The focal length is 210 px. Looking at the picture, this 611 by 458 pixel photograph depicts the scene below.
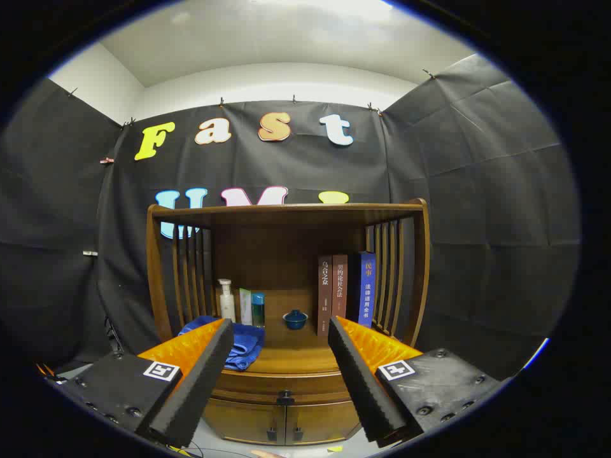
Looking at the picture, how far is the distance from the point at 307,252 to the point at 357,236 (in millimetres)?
181

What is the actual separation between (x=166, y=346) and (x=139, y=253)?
121.1cm

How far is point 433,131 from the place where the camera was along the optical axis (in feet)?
2.987

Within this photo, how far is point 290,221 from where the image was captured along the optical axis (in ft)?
1.729

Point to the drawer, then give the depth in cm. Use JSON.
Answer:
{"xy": [283, 386], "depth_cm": 29.5}

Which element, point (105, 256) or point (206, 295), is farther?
point (105, 256)

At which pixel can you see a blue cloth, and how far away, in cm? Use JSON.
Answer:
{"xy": [245, 343], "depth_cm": 36.4}

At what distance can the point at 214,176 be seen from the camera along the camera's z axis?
106.5 centimetres

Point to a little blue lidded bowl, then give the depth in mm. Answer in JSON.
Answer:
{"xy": [294, 319], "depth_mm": 546}

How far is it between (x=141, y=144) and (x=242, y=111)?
0.765 meters

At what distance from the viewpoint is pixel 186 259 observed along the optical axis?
18.82 inches

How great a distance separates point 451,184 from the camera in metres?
0.821

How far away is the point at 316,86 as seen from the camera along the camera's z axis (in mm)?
1372

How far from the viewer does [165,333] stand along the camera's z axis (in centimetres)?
31.4

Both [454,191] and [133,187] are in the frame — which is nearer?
[454,191]

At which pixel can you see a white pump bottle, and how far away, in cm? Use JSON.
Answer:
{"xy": [226, 300], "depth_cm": 54.1}

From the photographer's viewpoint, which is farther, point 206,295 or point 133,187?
point 133,187

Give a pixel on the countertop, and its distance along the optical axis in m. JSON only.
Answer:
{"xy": [293, 359], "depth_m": 0.382}

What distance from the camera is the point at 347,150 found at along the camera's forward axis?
120.9cm

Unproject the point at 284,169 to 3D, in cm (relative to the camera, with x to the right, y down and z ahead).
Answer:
(-11.3, -38.5, 112.5)

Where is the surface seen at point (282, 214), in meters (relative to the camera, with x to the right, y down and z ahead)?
(-0.045, -0.034, 0.402)

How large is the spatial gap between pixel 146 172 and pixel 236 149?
610 millimetres
